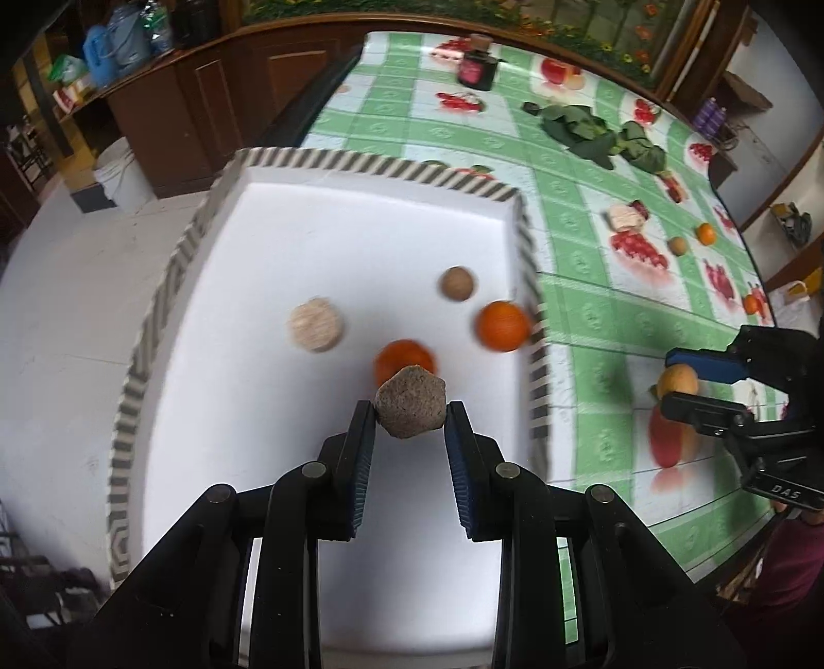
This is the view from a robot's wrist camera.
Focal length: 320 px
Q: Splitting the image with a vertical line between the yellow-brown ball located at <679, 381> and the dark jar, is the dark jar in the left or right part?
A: Left.
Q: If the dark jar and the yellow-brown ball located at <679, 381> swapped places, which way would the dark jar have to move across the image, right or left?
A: Right.
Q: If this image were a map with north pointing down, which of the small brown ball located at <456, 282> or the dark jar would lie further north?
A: The small brown ball.
